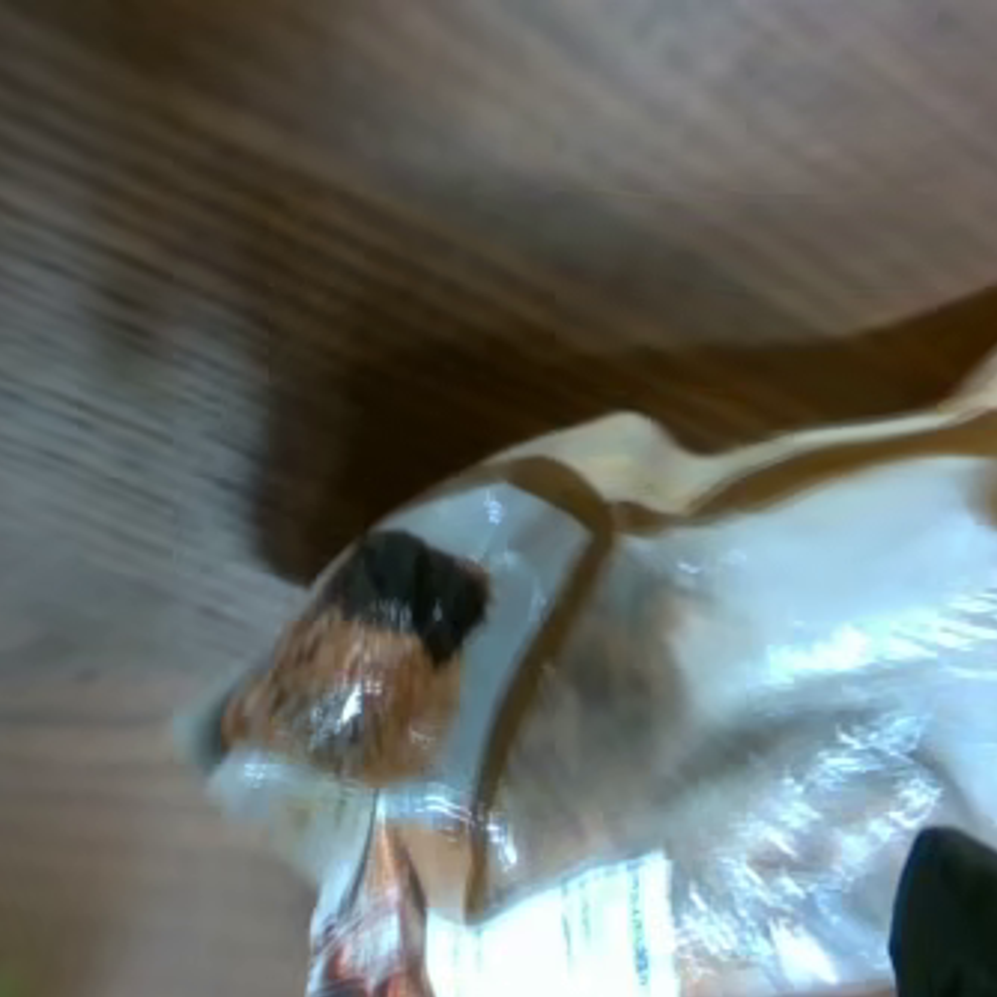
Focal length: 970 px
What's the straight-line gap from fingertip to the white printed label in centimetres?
roughly 5.7 centimeters
